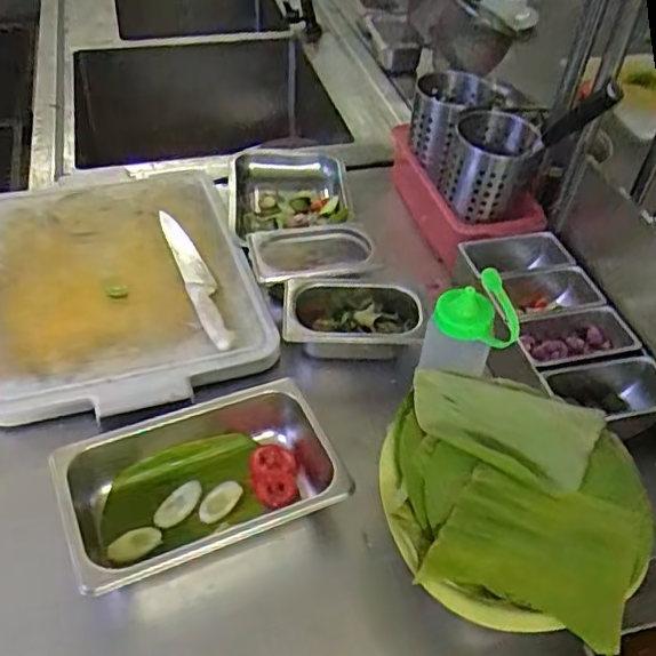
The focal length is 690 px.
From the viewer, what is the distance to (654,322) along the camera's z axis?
2.543 ft

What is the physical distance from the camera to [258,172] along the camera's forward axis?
107.8 centimetres

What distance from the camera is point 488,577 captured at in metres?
0.57

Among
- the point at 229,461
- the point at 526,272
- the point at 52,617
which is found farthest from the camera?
the point at 526,272

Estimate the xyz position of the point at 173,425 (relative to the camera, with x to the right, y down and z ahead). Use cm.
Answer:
(-16.0, 10.1, 70.7)

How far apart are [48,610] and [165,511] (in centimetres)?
13.5

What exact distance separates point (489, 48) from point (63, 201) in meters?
0.73

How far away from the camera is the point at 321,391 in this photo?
2.840ft

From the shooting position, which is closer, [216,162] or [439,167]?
[439,167]

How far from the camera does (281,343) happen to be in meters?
0.81

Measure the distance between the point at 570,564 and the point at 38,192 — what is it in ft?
2.75

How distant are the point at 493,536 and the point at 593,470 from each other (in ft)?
0.39

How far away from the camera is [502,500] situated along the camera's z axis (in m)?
0.61

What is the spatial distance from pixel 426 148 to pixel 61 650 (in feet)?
2.56

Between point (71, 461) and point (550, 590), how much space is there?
44.6cm

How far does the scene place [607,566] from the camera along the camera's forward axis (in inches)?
22.46

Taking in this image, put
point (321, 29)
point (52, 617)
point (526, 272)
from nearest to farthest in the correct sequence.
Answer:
point (52, 617) → point (526, 272) → point (321, 29)

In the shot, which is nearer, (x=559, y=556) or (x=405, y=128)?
(x=559, y=556)

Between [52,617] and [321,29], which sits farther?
[321,29]

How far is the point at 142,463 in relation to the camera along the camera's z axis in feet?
2.31

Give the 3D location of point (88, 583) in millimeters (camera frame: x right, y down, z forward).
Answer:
(-205, 219, 588)

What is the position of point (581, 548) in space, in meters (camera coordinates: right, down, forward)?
(0.215, 0.187, 0.583)

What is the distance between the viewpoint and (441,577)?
564 mm
